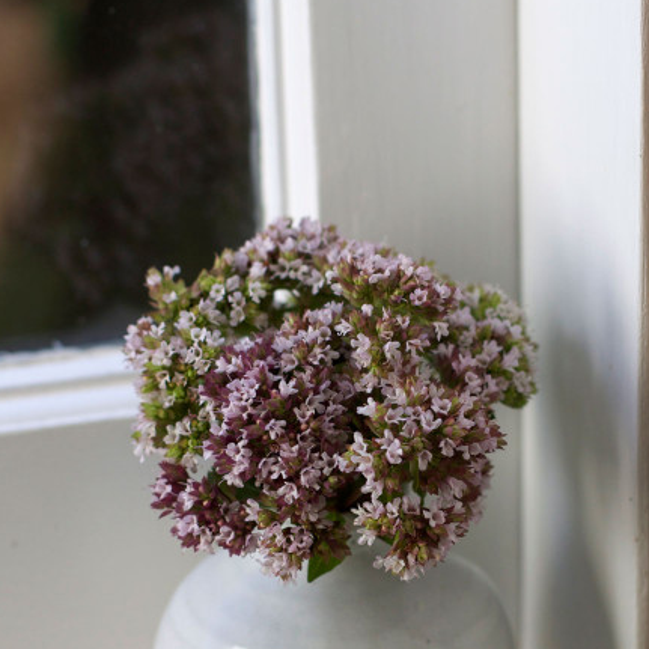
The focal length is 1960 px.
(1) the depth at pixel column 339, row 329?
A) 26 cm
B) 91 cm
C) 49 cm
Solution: C) 49 cm
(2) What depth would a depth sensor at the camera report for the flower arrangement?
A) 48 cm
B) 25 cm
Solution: A) 48 cm
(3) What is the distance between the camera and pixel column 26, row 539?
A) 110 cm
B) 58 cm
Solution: B) 58 cm
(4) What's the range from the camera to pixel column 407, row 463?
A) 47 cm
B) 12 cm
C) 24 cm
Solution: A) 47 cm
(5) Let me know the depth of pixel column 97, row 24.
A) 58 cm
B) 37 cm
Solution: A) 58 cm
